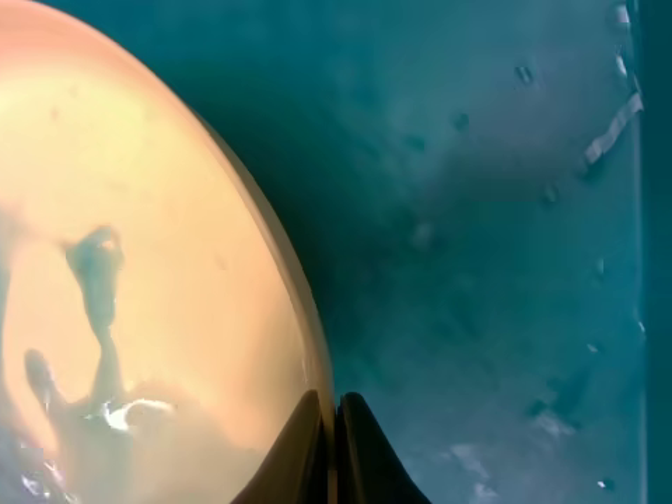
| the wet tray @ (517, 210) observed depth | 0.16 metres. |
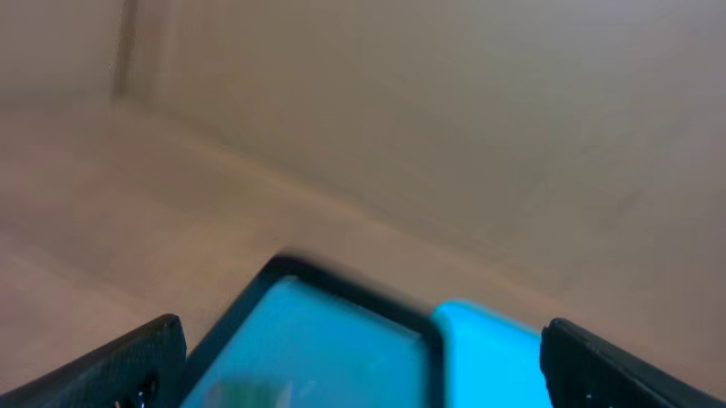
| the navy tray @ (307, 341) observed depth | 0.33 metres. |
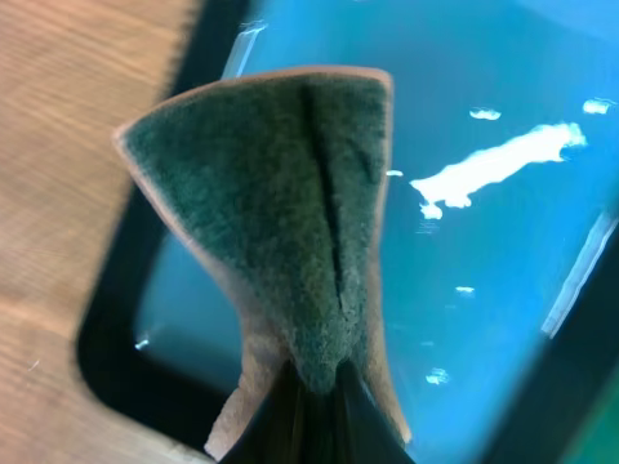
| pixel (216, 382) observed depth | 0.20 metres. |
